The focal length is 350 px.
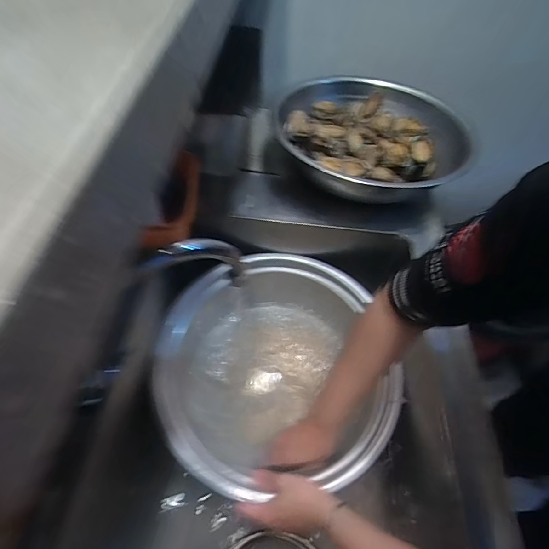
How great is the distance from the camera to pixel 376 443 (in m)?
0.574

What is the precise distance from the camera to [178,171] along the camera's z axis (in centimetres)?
63.0

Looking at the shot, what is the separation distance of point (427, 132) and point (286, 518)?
28.29 inches

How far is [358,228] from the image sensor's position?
2.163 ft

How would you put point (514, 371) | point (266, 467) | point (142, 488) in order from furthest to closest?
point (514, 371), point (142, 488), point (266, 467)

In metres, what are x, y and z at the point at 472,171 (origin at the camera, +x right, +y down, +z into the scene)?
(0.406, -0.211, 0.723)

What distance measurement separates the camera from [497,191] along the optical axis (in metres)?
0.748

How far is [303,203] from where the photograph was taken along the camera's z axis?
683 millimetres

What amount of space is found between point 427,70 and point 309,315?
22.79 inches

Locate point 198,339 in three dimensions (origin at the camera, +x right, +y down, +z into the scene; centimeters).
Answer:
(-16.2, 13.8, 75.6)

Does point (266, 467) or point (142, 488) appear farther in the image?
point (142, 488)

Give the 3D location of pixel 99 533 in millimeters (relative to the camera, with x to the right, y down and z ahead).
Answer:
(-297, 440, 600)

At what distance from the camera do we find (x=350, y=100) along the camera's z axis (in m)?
0.796

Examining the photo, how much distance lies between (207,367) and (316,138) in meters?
0.508

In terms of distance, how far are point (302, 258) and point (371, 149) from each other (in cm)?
25.4

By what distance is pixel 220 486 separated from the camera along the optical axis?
1.727 ft

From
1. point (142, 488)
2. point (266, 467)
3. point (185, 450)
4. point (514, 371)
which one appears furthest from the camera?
point (514, 371)

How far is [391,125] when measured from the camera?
2.465 feet

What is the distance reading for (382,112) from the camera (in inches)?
30.87

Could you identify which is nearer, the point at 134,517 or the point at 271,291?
the point at 134,517

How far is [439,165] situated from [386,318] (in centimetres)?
42.4

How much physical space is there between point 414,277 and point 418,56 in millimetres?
500

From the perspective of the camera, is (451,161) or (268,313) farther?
(268,313)
